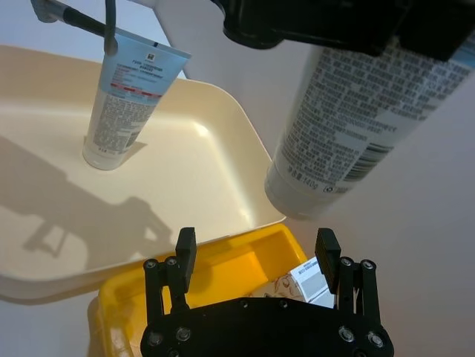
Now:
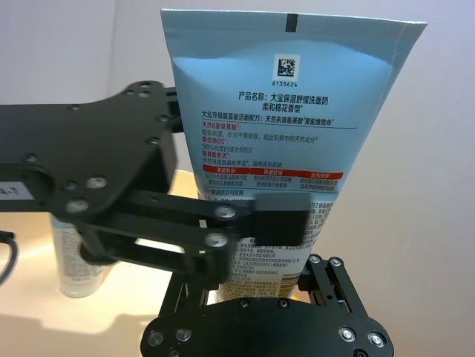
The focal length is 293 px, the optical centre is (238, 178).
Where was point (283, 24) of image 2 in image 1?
moved
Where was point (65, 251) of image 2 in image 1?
[102, 118]
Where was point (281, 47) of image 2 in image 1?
moved
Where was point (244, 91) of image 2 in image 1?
moved
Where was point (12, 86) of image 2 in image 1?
out of view
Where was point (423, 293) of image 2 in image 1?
[416, 264]
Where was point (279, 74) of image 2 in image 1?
moved
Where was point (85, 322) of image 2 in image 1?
[101, 191]
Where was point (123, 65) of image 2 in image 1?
out of view
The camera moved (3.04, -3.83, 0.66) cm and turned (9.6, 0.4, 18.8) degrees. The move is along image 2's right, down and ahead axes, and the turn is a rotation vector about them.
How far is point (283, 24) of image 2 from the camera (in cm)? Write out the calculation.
In image 1: it moved, so can't triangulate
Depth by eye ~ 8.2 cm
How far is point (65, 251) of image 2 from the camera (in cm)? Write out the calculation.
In image 1: (102, 118)
Lens distortion: small
Without the rotation = (102, 118) rotated by (-9.6, -0.4, -18.8) degrees = (96, 214)
Shift in y = 214 - 251 = -37 px
Pixels from centre = 214 - 178 = 36 px
Depth = (focal length * move down - pixels from centre * move ahead) / shift = (293 * (-3.83) - 36 * 0.66) / (-37) = (-1122.19 - 23.76) / (-37) = -1145.95 / (-37) = 31.0 cm
